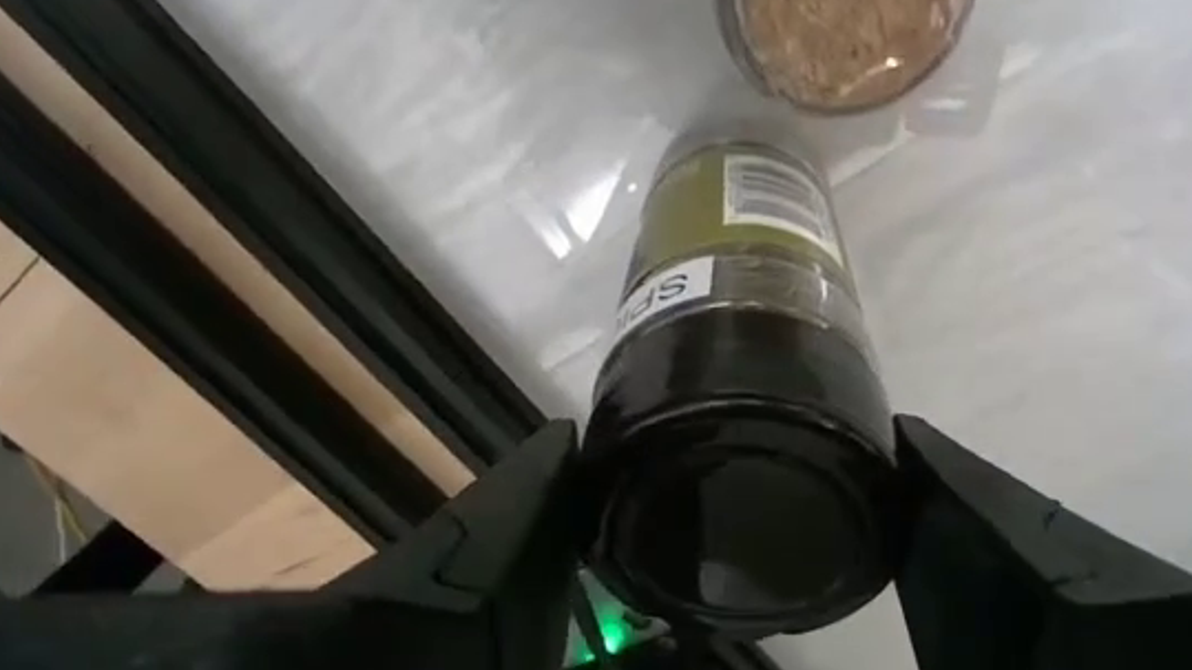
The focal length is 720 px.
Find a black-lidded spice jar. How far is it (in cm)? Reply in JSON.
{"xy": [739, 392], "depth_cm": 8.3}
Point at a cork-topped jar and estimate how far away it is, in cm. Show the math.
Position in the image: (848, 9)
Endpoints: (722, 22), (963, 22)
Apparent size = 963 - 722 = 241 px
Physical size ≈ 3.6 cm
Depth = focal length * physical size / apparent size = 720 * 3.6 / 241 = 10.8 cm
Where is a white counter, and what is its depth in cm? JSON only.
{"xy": [1100, 217], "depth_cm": 17.3}
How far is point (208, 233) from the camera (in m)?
0.209
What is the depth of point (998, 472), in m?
0.086
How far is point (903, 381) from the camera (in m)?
0.203
